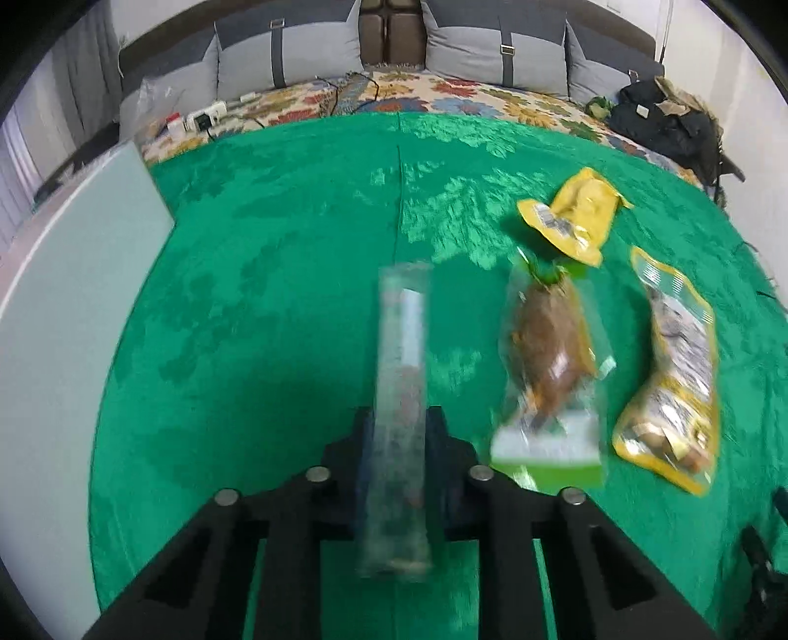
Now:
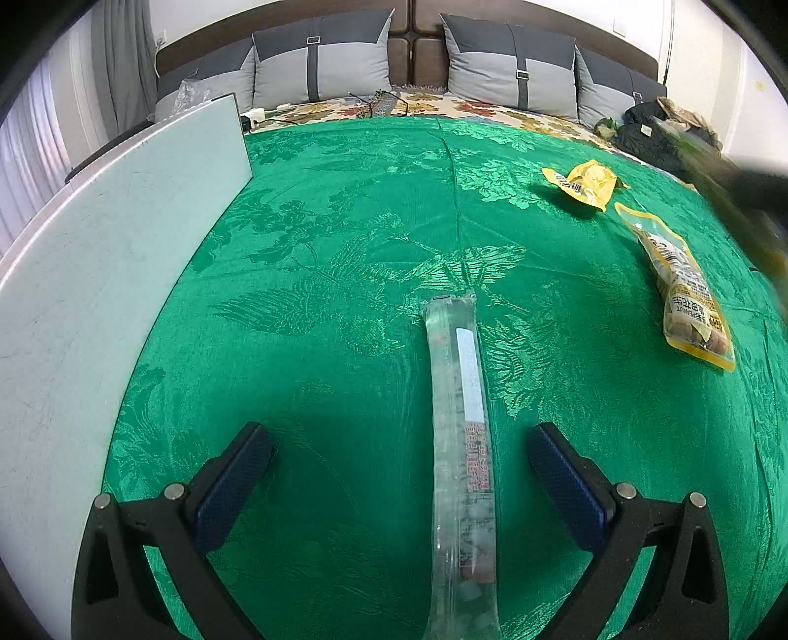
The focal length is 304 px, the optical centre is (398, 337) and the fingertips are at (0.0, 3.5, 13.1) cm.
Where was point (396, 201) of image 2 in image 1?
[316, 271]
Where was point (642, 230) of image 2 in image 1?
[656, 287]
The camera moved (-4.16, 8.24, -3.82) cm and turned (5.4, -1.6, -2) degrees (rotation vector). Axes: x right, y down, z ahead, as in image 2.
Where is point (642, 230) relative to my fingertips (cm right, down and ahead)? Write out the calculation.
Match in image 1: (656, 287)
Lens distortion: too large to triangulate
Estimated depth ≈ 18.4 cm
Right of the camera ≈ 20.9 cm
Down from the camera ≈ -9.2 cm
Offset = (right, down, depth) - fingertips = (20.9, -9.2, 18.4) - (0.0, 3.5, 13.1) = (20.9, -12.7, 5.3) cm
Would closing now pinch that exact spot? no
